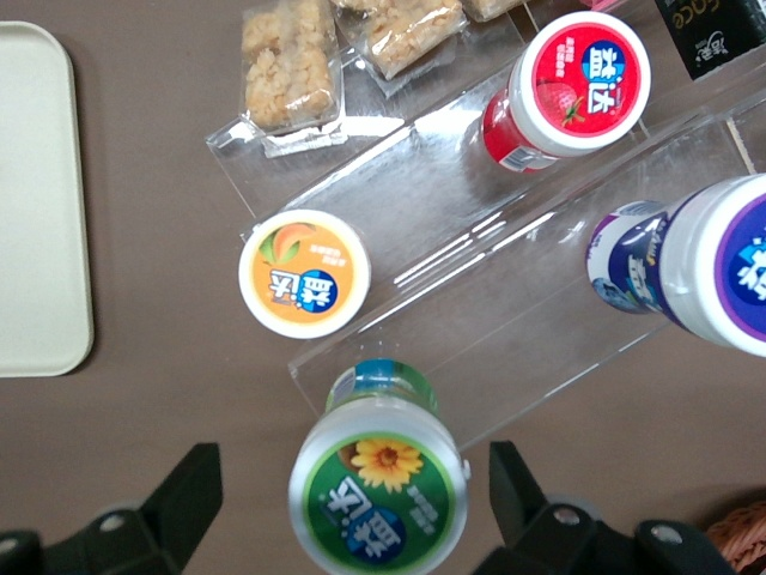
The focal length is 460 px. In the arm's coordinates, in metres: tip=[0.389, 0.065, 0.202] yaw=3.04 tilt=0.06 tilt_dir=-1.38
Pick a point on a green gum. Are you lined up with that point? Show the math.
Green gum: at (377, 498)
Going straight down, the gripper lands at: (359, 446)
Gap right in the picture: about 0.007 m
Gap up in the picture: about -0.008 m
Picture right, in the arm's axes = (cos(yaw), sin(yaw)) = (cos(3.04), sin(3.04)) = (-0.995, 0.101)
Picture up, in the arm's axes = (-sin(yaw), cos(yaw)) = (-0.101, -0.995)
Move = gap right * picture right + gap up * picture up = 0.007 * (-0.995, 0.101) + (-0.008) * (-0.101, -0.995) = (-0.006, 0.009) m
Target = tip + move = (0.389, 0.065) + (-0.006, 0.009) = (0.383, 0.074) m
Length of the move = sqrt((-0.006)^2 + 0.009^2) = 0.011 m
Lined up (within 0.02 m)? 0.011 < 0.02, so yes
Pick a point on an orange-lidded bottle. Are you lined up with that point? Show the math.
Orange-lidded bottle: at (304, 272)
Going straight down, the gripper lands at: (359, 446)
Gap right in the picture: about -0.025 m
Gap up in the picture: about 0.058 m
Picture right, in the arm's axes = (cos(yaw), sin(yaw)) = (cos(3.04), sin(3.04)) = (-0.995, 0.101)
Picture up, in the arm's axes = (-sin(yaw), cos(yaw)) = (-0.101, -0.995)
Move = gap right * picture right + gap up * picture up = -0.025 * (-0.995, 0.101) + 0.058 * (-0.101, -0.995) = (0.019, -0.060) m
Target = tip + move = (0.389, 0.065) + (0.019, -0.060) = (0.408, 0.005) m
Length of the move = sqrt(0.019^2 + (-0.060)^2) = 0.063 m
Lined up (within 0.02 m)? 0.063 >= 0.02, so no
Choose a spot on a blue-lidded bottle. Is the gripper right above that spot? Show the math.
Blue-lidded bottle: at (718, 262)
Going straight down, the gripper lands at: (359, 446)
Gap right in the picture: about 0.106 m
Gap up in the picture: about 0.059 m
Picture right, in the arm's axes = (cos(yaw), sin(yaw)) = (cos(3.04), sin(3.04)) = (-0.995, 0.101)
Picture up, in the arm's axes = (-sin(yaw), cos(yaw)) = (-0.101, -0.995)
Move = gap right * picture right + gap up * picture up = 0.106 * (-0.995, 0.101) + 0.059 * (-0.101, -0.995) = (-0.111, -0.048) m
Target = tip + move = (0.389, 0.065) + (-0.111, -0.048) = (0.278, 0.017) m
Length of the move = sqrt((-0.111)^2 + (-0.048)^2) = 0.121 m
Lined up (within 0.02 m)? 0.121 >= 0.02, so no
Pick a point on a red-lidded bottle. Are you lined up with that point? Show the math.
Red-lidded bottle: at (575, 85)
Going straight down, the gripper lands at: (359, 446)
Gap right in the picture: about 0.087 m
Gap up in the picture: about 0.132 m
Picture right, in the arm's axes = (cos(yaw), sin(yaw)) = (cos(3.04), sin(3.04)) = (-0.995, 0.101)
Picture up, in the arm's axes = (-sin(yaw), cos(yaw)) = (-0.101, -0.995)
Move = gap right * picture right + gap up * picture up = 0.087 * (-0.995, 0.101) + 0.132 * (-0.101, -0.995) = (-0.100, -0.123) m
Target = tip + move = (0.389, 0.065) + (-0.100, -0.123) = (0.289, -0.058) m
Length of the move = sqrt((-0.100)^2 + (-0.123)^2) = 0.159 m
Lined up (within 0.02 m)? 0.159 >= 0.02, so no
